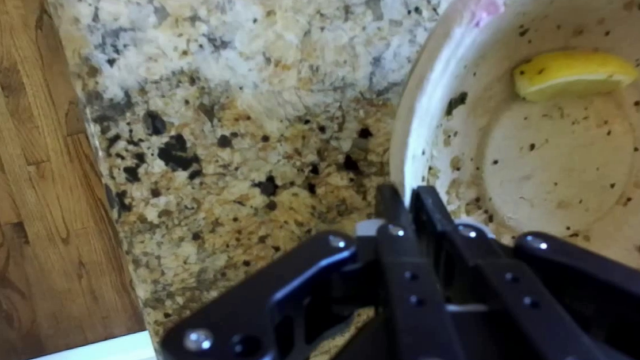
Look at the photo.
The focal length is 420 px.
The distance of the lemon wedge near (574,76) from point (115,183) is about 9.2 inches.
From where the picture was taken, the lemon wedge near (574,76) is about 7.5 inches away.
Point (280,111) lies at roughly 8.8 inches from the camera.
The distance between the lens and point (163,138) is 8.8 inches.
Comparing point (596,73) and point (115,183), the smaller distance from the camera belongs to point (596,73).
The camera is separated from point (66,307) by 47.7 inches.
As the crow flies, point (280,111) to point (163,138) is 2.5 inches.
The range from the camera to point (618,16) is 7.0 inches.
